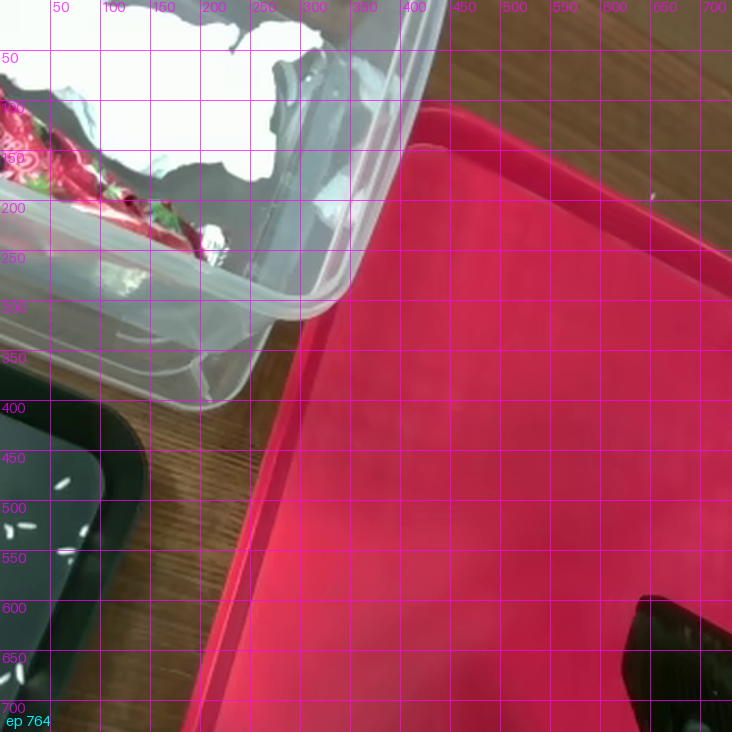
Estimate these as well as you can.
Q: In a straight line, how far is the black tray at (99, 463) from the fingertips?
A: Around 178 millimeters to the black tray at (99, 463).
